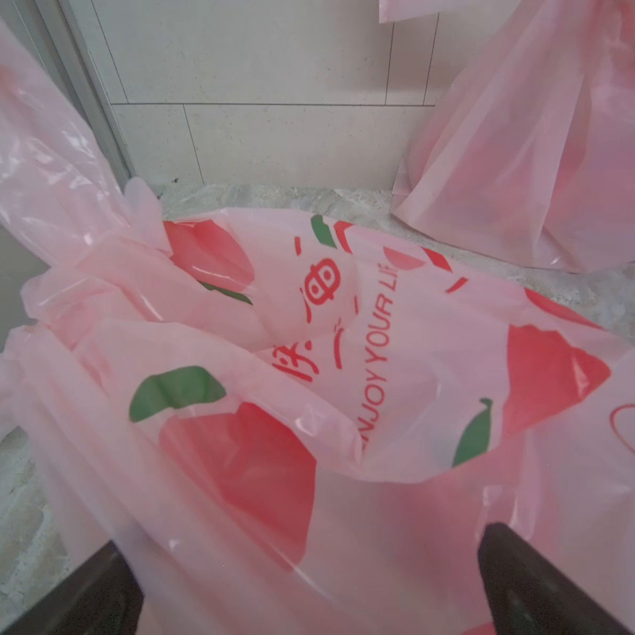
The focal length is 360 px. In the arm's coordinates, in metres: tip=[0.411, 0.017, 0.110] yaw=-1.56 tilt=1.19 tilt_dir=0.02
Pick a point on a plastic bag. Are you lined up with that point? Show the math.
Plastic bag: at (613, 135)
Where the gripper would land if lowered vertically: (327, 589)
Gap right in the image ≈ 0.176 m
Gap up in the image ≈ 0.196 m
Image right, in the arm's axes = (cos(yaw), sin(yaw)) = (cos(-1.56), sin(-1.56)) = (0.011, -1.000)
Image up, in the arm's axes = (-sin(yaw), cos(yaw)) = (1.000, 0.011)
Move = gap right * image right + gap up * image up = 0.176 * (0.011, -1.000) + 0.196 * (1.000, 0.011) = (0.198, -0.174) m
Target = tip + move = (0.411, 0.017) + (0.198, -0.174) = (0.609, -0.157) m
Length of the move = sqrt(0.198^2 + (-0.174)^2) = 0.264 m
Lined up (within 0.02 m)? 0.264 >= 0.02, so no
